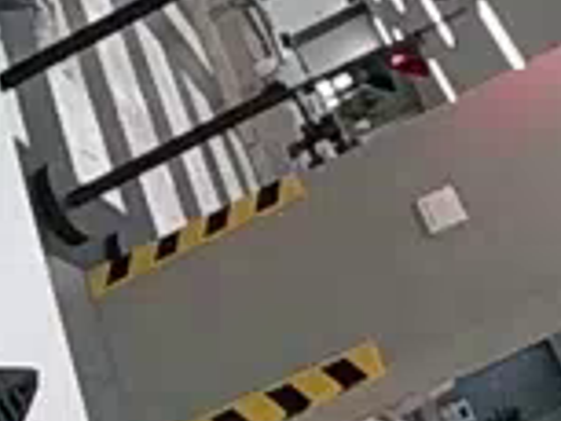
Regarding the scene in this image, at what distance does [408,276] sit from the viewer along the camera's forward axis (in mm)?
2400

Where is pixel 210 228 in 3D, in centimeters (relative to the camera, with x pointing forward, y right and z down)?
(266.6, -22.8, 5.9)

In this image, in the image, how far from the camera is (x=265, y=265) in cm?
255.8

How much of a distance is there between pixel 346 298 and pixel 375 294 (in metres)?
0.09

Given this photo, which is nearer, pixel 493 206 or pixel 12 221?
pixel 12 221

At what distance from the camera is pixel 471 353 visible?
267.4 centimetres

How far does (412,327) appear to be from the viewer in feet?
7.69

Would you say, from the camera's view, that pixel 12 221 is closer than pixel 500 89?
Yes

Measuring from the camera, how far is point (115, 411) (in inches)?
97.16

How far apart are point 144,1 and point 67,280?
38.34 inches

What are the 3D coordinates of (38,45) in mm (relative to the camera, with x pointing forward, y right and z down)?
(3487, -1052, -723)

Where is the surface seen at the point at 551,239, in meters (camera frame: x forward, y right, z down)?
(2.307, 0.796, 0.085)

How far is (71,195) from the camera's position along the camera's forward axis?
9.166ft

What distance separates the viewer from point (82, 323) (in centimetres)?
253.2

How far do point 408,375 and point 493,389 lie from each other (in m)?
8.79

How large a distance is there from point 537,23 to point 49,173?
4.25 m

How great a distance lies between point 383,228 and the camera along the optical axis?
2479 millimetres

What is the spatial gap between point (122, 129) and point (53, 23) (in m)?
0.61

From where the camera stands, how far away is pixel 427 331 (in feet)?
7.64

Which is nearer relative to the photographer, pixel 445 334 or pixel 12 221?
pixel 12 221

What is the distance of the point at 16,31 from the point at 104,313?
135.3cm
